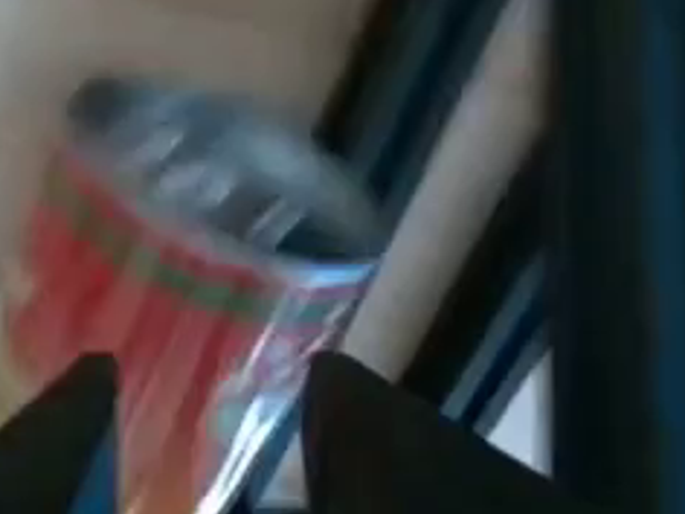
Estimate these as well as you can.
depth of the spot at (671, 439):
13.5 centimeters
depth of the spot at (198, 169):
18.0 centimeters
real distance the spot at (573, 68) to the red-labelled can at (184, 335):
8.0 centimeters
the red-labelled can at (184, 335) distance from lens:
17.6 centimeters
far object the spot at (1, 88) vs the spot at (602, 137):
the spot at (1, 88)
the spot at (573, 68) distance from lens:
14.7 centimeters
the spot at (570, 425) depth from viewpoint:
14.0 centimeters
